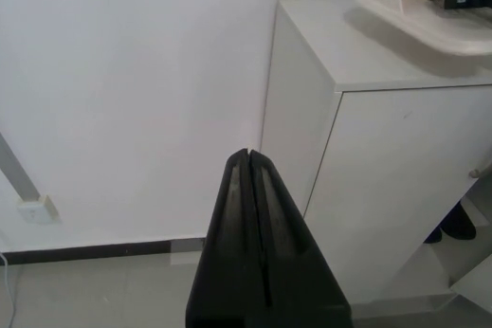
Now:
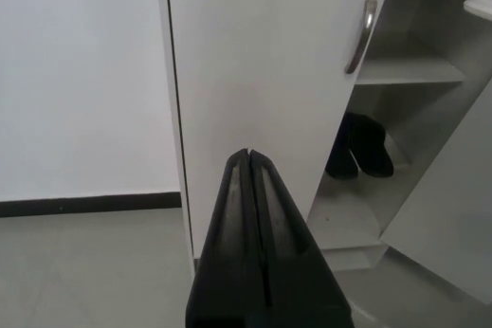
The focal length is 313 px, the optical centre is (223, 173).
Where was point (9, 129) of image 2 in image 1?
[94, 188]
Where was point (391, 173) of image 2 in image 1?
[473, 237]
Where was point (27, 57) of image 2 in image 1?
[125, 129]
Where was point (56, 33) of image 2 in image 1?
[156, 109]
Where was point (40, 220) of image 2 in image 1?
[108, 263]
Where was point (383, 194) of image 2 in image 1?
[453, 245]
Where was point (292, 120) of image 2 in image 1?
[413, 216]
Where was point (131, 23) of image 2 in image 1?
[229, 98]
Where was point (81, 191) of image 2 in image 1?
[150, 237]
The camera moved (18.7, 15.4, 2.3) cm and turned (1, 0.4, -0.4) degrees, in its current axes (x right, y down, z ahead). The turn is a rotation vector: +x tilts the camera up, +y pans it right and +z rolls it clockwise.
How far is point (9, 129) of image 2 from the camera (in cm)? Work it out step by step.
Same point in image 1: (94, 188)
Lens distortion: small
Corrected for the turn = (94, 188) rotated by (-1, -0.4, 0.4) degrees = (91, 193)
Disparity in x = 91 - 9 = 82 px
Pixels from centre = 91 - 223 = -132 px
Depth = (focal length * move right - pixels from centre * move ahead) / disparity = (313 * 18.7 - (-132) * 2.3) / 82 = (5853.1 - (-303.6)) / 82 = 6156.7 / 82 = 75.1 cm
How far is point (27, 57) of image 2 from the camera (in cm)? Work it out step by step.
Same point in image 1: (125, 129)
Lens distortion: small
Corrected for the turn = (125, 129) rotated by (-1, -0.4, 0.4) degrees = (123, 134)
Disparity in x = 123 - 27 = 96 px
Pixels from centre = 123 - 223 = -100 px
Depth = (focal length * move right - pixels from centre * move ahead) / disparity = (313 * 18.7 - (-100) * 2.3) / 96 = (5853.1 - (-230)) / 96 = 6083.1 / 96 = 63.4 cm
